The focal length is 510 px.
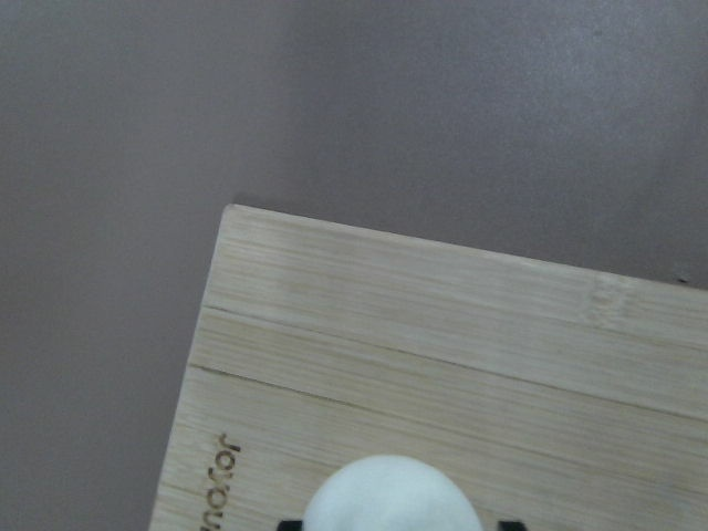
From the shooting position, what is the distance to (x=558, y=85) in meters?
0.202

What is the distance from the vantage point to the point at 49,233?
9.12 inches

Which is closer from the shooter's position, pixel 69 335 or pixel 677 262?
pixel 677 262

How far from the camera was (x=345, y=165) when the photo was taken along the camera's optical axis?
213 mm

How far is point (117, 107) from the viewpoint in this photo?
233 millimetres

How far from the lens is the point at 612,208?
194mm

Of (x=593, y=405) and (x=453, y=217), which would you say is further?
(x=453, y=217)

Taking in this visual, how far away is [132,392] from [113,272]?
0.052 metres

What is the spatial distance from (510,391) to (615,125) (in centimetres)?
11.0

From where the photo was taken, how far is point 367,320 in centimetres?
18.7

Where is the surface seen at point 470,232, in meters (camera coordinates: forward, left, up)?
(0.201, -0.045, 0.012)

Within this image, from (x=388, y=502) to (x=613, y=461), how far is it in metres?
0.076

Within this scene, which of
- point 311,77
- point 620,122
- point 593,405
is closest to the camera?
point 593,405

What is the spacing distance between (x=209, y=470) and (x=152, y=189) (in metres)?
0.121

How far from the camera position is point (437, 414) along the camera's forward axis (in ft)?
0.587

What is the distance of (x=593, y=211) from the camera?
0.641 ft

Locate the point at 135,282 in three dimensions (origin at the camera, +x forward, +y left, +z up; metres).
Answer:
(0.222, 0.096, -0.008)

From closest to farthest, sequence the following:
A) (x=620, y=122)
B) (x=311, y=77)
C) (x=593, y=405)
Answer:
(x=593, y=405), (x=620, y=122), (x=311, y=77)

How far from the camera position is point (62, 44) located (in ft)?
0.790

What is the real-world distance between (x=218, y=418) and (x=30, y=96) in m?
0.178

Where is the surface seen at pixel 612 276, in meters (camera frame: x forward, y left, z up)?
(0.176, -0.088, -0.004)

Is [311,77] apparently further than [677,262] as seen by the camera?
Yes

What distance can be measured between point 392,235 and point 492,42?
0.301ft
